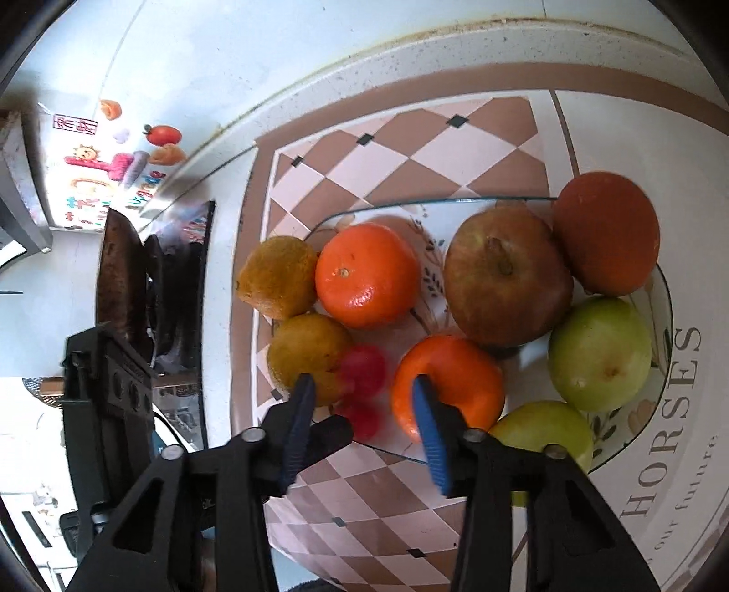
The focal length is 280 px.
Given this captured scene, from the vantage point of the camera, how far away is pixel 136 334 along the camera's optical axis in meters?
0.301

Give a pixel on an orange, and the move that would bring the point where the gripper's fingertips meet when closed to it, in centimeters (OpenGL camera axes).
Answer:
(460, 378), offset (4.4, 0.5, 0.8)

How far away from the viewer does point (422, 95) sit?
187 mm

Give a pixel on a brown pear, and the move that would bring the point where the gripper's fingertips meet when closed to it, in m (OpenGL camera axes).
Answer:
(506, 277), offset (0.057, 0.049, 0.026)

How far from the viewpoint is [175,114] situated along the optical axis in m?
0.223

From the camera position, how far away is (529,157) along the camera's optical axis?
0.481ft

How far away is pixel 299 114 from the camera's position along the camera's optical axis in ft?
0.830

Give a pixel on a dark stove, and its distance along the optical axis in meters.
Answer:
(151,291), 0.325 meters

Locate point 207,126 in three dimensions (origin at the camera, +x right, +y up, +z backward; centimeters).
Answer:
(-20.3, 23.8, -26.7)

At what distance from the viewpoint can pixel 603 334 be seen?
78 mm

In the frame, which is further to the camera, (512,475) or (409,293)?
(409,293)

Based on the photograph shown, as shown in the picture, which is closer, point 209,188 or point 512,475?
point 512,475

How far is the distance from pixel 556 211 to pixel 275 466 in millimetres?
144

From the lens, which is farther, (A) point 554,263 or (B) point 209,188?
(B) point 209,188

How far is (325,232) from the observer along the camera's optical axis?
0.203m

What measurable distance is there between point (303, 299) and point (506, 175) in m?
0.160

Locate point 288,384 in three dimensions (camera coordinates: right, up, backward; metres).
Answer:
(-0.045, -0.046, -0.163)

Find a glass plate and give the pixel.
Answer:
(456, 205)

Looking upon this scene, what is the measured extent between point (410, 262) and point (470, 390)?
0.075 meters

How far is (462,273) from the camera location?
0.116 metres

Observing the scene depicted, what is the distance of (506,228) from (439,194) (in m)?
0.093
